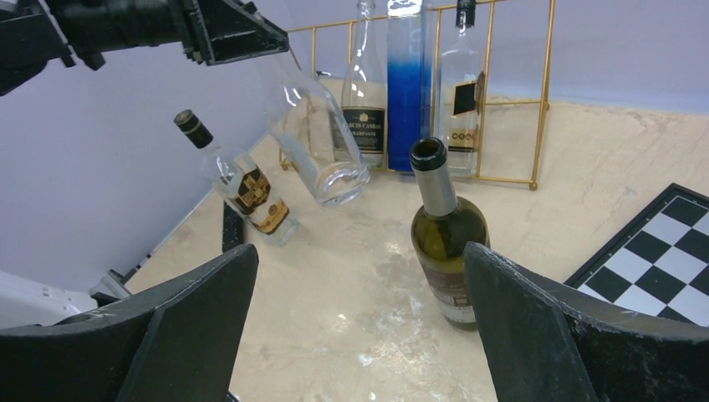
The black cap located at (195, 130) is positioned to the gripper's left.
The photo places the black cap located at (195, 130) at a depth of 496mm.
